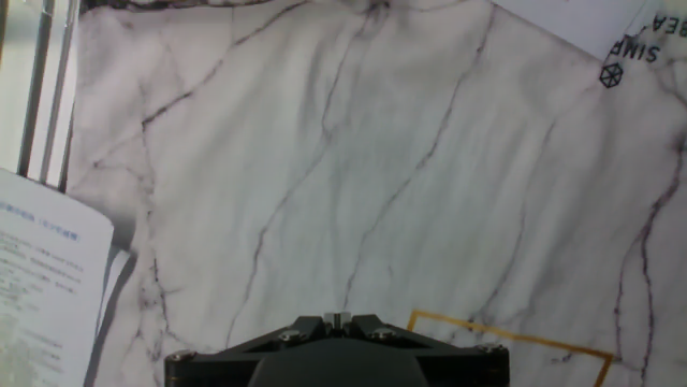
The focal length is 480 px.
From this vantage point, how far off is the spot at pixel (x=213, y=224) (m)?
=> 0.427 meters
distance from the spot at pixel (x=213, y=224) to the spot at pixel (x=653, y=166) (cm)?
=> 35.9 centimeters
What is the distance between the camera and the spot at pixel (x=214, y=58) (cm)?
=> 39.1 centimeters
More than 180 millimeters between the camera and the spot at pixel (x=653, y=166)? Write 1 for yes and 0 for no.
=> 1
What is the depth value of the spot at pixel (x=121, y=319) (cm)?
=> 46.1 centimeters
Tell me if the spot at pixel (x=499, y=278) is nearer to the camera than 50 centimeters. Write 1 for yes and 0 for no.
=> 1
